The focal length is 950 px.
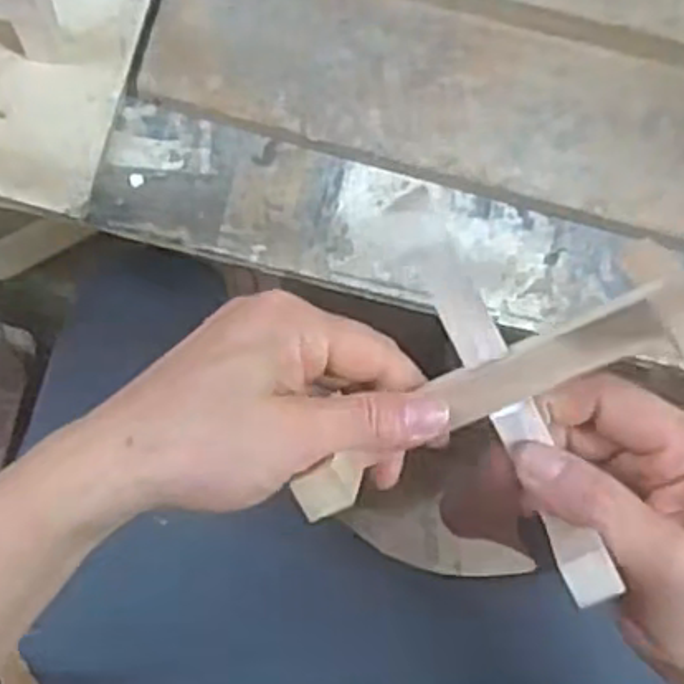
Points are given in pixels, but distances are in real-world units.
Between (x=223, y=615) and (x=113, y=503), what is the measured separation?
0.679 ft

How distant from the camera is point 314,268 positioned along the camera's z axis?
0.560m

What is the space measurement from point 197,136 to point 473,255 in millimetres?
176

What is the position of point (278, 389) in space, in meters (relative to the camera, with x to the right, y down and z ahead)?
(-0.025, 0.019, 0.358)

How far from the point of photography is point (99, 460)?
335mm

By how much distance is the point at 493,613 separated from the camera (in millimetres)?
537

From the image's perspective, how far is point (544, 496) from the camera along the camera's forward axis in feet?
1.226

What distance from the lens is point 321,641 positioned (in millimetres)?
525

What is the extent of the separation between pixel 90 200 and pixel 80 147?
30 mm

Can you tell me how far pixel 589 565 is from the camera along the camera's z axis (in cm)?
34.7

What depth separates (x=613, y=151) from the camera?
56.4cm

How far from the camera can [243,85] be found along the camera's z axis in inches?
21.96

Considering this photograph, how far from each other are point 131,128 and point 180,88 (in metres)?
0.041

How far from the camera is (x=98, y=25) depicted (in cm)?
56.5

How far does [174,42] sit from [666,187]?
0.291 meters

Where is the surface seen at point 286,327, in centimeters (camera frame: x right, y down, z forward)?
(-2.2, -0.4, 36.0)

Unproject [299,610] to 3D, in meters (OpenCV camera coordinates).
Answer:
(-0.025, 0.153, 0.529)

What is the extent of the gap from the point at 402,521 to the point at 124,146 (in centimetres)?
73.3
